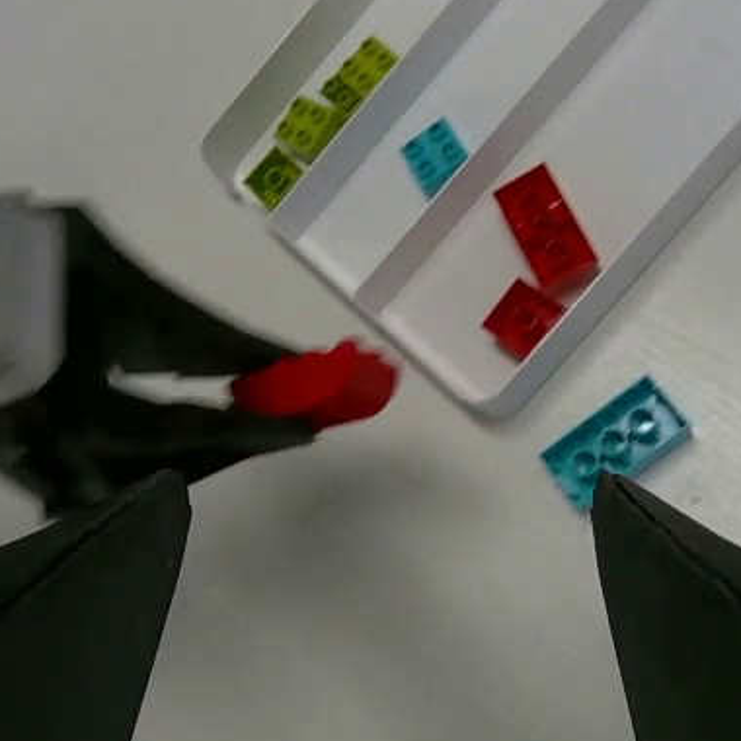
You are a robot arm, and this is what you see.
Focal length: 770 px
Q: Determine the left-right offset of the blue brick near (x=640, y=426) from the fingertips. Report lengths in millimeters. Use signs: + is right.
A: 107
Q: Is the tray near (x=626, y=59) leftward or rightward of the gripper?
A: right
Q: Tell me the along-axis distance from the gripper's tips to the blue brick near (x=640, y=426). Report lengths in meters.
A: 0.137
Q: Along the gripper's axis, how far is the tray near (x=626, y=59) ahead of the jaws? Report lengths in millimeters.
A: 327
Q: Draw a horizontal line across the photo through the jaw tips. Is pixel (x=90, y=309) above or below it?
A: above
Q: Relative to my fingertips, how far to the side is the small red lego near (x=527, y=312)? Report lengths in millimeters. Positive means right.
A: 57
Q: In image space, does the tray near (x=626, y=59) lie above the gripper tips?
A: yes
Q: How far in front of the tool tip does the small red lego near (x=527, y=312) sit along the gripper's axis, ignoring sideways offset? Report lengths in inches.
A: 7.6
